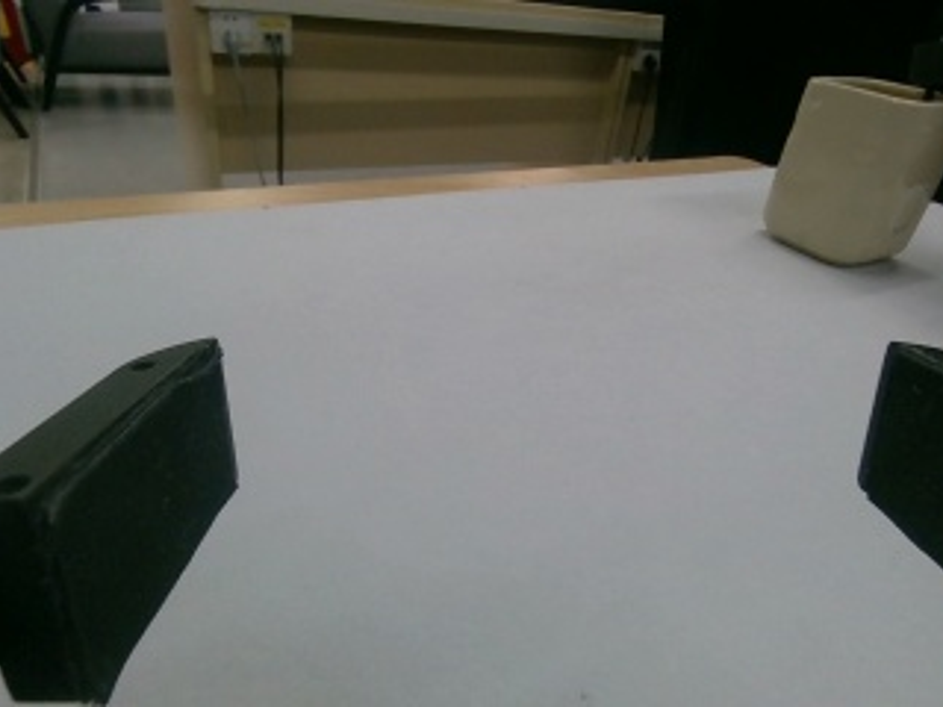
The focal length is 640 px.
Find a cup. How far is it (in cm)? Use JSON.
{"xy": [876, 134], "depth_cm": 38.4}
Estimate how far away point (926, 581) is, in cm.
20.2
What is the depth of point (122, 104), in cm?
318.0
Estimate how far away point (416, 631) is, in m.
0.169
